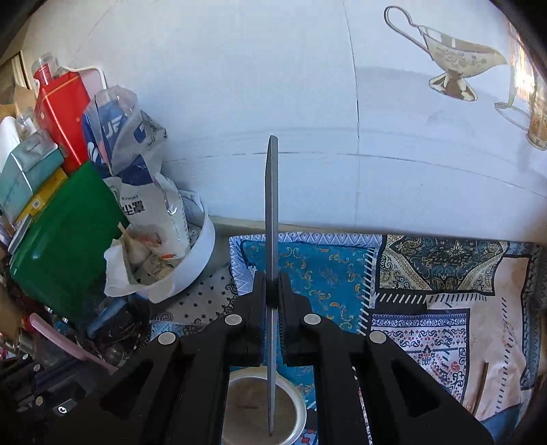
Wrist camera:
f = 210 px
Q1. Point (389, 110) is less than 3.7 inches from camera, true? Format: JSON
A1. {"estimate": false}

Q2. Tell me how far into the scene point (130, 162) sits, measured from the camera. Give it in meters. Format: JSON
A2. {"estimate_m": 0.159}

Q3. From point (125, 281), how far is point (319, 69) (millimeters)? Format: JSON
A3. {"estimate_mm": 343}

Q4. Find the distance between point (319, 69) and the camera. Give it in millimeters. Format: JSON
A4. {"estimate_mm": 144}

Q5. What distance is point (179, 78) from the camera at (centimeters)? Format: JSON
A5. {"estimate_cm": 18.5}

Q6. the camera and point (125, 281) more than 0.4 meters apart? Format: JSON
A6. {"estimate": false}

